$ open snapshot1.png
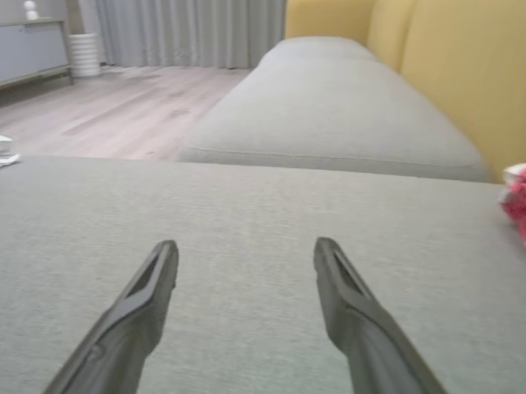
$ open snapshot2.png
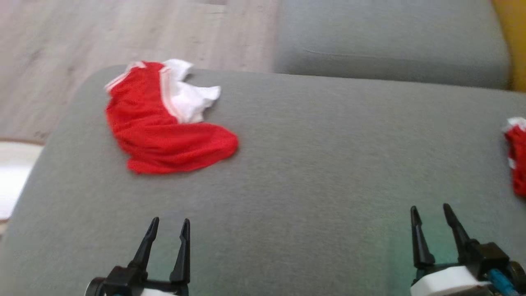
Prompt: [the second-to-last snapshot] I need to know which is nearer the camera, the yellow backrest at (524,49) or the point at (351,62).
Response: the yellow backrest at (524,49)

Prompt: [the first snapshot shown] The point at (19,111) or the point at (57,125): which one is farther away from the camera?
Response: the point at (19,111)

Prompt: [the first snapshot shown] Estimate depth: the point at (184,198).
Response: roughly 13.0 inches

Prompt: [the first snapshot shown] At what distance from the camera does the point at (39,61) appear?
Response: roughly 95.6 inches

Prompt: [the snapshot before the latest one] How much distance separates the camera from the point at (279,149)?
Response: roughly 23.5 inches

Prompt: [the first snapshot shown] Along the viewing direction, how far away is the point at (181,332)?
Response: roughly 7.6 inches

